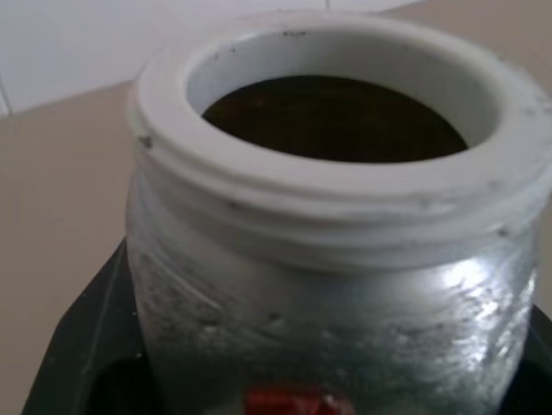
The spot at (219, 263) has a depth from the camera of 5.3 cm.
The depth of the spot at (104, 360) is 5.9 cm.
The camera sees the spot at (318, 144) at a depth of 7.3 cm.
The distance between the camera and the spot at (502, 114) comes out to 5.9 cm.
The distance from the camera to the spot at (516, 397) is 6.7 cm.
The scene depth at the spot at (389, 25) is 6.4 cm.
